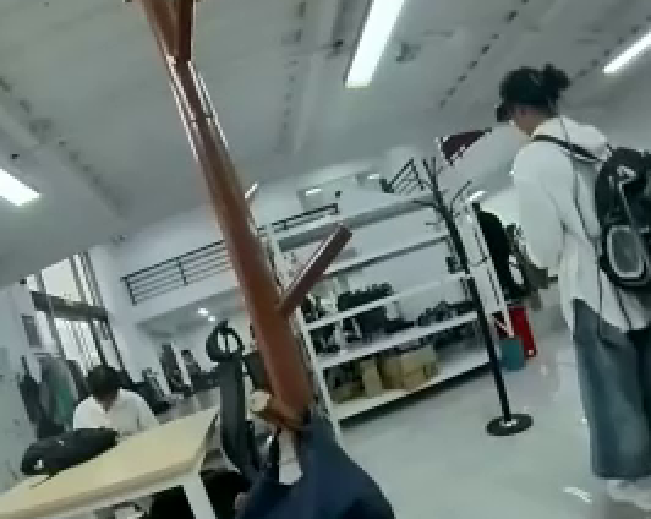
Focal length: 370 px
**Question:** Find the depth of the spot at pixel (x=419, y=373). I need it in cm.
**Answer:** The camera is 321.0cm from the spot at pixel (x=419, y=373).

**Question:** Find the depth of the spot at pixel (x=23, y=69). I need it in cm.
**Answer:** The camera is 165.6cm from the spot at pixel (x=23, y=69).

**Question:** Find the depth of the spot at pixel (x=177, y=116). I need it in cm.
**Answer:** The camera is 281.3cm from the spot at pixel (x=177, y=116).

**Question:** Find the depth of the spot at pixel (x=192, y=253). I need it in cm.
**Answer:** The camera is 431.9cm from the spot at pixel (x=192, y=253).

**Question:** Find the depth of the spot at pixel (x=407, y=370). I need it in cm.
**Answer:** The camera is 316.1cm from the spot at pixel (x=407, y=370).

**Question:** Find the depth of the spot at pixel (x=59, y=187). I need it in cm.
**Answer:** The camera is 277.8cm from the spot at pixel (x=59, y=187).

